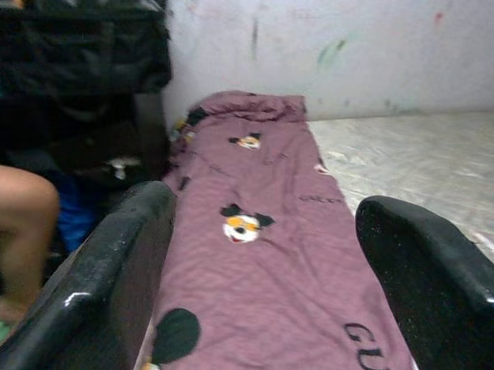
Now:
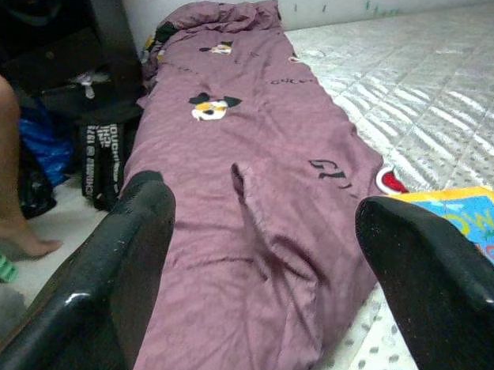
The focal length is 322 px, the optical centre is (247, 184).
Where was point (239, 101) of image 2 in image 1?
[271, 221]
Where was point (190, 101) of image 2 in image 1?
[221, 212]
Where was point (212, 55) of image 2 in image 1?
[241, 150]
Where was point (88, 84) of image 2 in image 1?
[121, 167]
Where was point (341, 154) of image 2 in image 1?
[376, 321]
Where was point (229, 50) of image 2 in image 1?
[257, 146]
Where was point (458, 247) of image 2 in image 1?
on the gripper
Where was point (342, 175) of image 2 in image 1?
[379, 353]
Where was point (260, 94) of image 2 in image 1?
[291, 214]
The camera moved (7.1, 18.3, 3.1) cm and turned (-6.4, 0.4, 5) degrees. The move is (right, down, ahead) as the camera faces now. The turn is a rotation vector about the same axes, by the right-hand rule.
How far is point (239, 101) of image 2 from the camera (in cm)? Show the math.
Match in image 1: (271, 221)
Lens distortion: small
Corrected for the turn = (271, 221) rotated by (6.4, -0.4, -5) degrees = (270, 183)
Disparity in y = 183 - 101 = 82 px
Pixels from centre = 183 - 184 = -1 px
Depth = (focal length × move down - pixels from centre × move ahead) / disparity = (322 × 18.3 - (-1) × 3.1) / 82 = (5892.6 - (-3.1)) / 82 = 5895.7 / 82 = 71.9 cm
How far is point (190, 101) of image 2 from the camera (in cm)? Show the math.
Match in image 1: (221, 212)
Lens distortion: small
Corrected for the turn = (221, 212) rotated by (6.4, -0.4, -5) degrees = (220, 178)
Disparity in y = 178 - 101 = 77 px
Pixels from centre = 178 - 184 = -6 px
Depth = (focal length × move down - pixels from centre × move ahead) / disparity = (322 × 18.3 - (-6) × 3.1) / 77 = (5892.6 - (-18.6)) / 77 = 5911.2 / 77 = 76.8 cm
